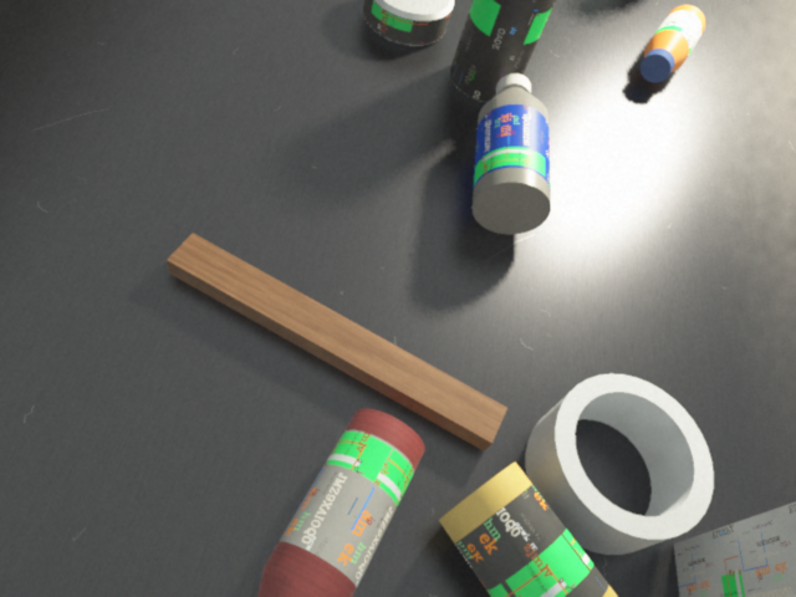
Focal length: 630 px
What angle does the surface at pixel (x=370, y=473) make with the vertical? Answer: 87 deg
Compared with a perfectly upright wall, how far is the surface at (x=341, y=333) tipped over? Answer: 90 deg
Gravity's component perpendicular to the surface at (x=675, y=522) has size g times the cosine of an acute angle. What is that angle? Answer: 0 deg
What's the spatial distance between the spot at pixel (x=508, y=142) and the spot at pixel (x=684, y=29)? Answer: 31.1 cm
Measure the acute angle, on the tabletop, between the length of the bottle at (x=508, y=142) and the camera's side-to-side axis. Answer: 83 deg
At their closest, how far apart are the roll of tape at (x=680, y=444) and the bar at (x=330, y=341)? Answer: 2.4 cm
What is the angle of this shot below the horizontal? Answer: 56 deg
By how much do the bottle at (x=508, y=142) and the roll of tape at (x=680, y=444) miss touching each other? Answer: 14.0 cm
